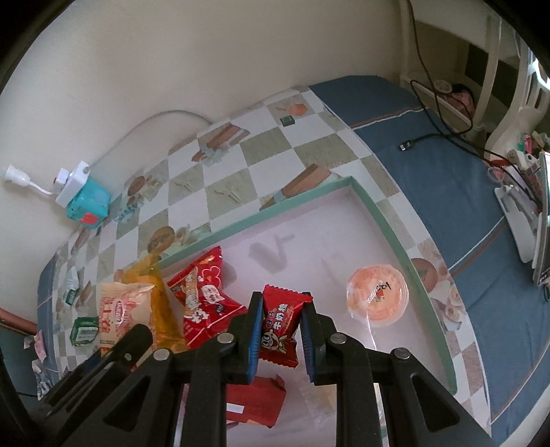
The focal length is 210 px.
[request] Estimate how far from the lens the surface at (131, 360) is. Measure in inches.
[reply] About 3.8 in.
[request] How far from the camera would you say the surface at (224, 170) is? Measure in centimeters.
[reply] About 28.3 cm.
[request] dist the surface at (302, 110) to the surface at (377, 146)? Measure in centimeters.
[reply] About 14.0 cm.
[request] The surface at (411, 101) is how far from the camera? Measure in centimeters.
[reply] About 26.3 cm.
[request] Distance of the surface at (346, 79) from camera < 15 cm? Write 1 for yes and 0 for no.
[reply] 0
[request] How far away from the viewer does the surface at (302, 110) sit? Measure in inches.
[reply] About 11.7 in.
